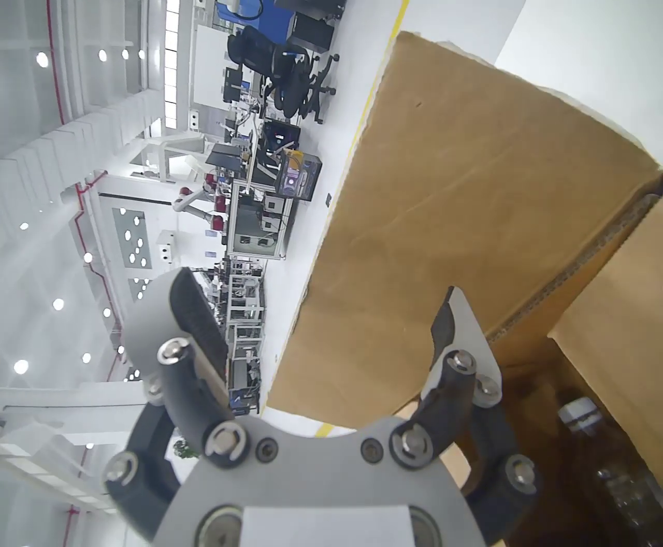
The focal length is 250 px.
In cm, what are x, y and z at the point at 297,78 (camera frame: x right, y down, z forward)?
(-26.4, -205.3, 251.0)

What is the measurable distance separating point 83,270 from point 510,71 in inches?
352.37

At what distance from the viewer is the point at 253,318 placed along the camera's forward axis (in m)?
4.93

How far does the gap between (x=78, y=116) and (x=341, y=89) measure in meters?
6.06

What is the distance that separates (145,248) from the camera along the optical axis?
7.06 metres

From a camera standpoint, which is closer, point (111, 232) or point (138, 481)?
point (138, 481)

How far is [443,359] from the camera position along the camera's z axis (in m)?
0.08

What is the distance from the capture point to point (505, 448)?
6.8 centimetres

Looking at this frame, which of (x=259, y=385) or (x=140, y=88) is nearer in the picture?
(x=259, y=385)

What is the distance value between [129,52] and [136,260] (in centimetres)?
545.4

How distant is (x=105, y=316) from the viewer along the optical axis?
23.857 feet

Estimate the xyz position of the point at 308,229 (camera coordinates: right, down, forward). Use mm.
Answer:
(-158, -520, 2858)

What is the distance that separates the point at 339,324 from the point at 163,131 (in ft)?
29.44

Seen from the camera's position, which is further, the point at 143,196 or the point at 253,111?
the point at 143,196

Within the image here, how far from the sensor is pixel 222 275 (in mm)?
5386

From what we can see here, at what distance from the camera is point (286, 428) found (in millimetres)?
3036

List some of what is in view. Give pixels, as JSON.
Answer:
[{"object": "clear bottle", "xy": [580, 411]}]

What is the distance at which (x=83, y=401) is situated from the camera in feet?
15.67
